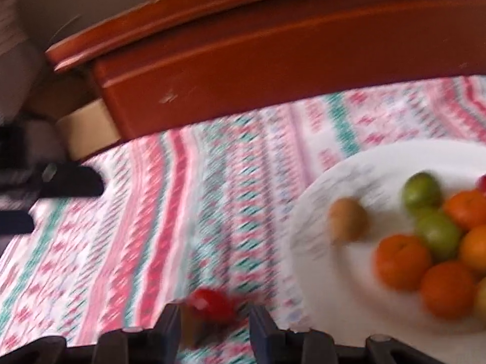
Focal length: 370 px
To put the white plate @ (x=348, y=303) where the small red tomato @ (x=212, y=303) is, should it go right or left in the photo?
(A) left
(B) right
A
Is the small red tomato @ (x=212, y=303) narrow enough to fit in a gripper that opens to 0.3 inches?
(A) No
(B) Yes
A
